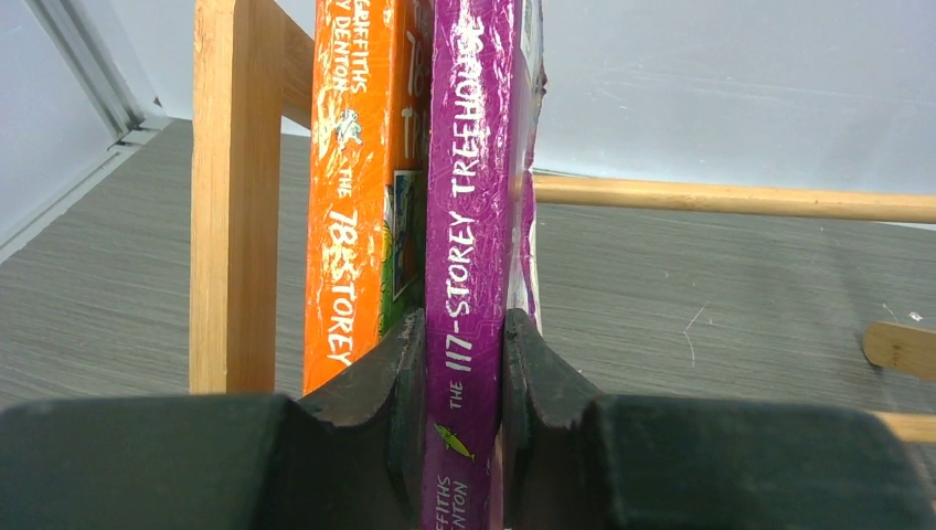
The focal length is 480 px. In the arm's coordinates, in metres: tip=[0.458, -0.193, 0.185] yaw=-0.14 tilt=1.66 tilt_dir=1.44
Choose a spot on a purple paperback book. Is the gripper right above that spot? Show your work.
Purple paperback book: at (489, 77)
Where the gripper would land: (459, 325)
Gap right in the picture: about 0.006 m
Gap up in the picture: about 0.018 m
Picture right, in the arm's axes = (cos(yaw), sin(yaw)) = (cos(-0.14), sin(-0.14)) = (0.990, -0.140)
Picture up, in the arm's axes = (-sin(yaw), cos(yaw)) = (0.140, 0.990)
Move = gap right * picture right + gap up * picture up = 0.006 * (0.990, -0.140) + 0.018 * (0.140, 0.990) = (0.008, 0.017) m
Target = tip + move = (0.458, -0.193) + (0.008, 0.017) = (0.466, -0.176) m
Length of the move = sqrt(0.008^2 + 0.017^2) = 0.019 m
Lined up (within 0.02 m)? 0.019 < 0.02, so yes
